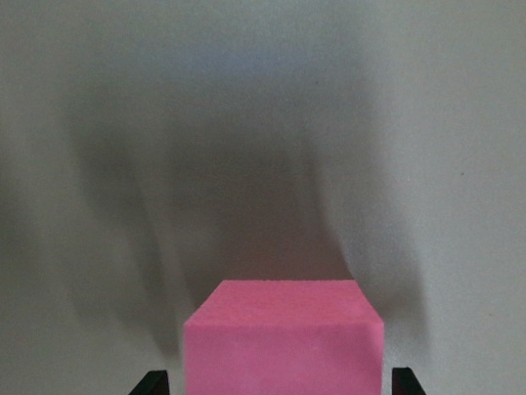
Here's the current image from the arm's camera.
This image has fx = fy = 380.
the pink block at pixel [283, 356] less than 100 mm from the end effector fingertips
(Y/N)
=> Y
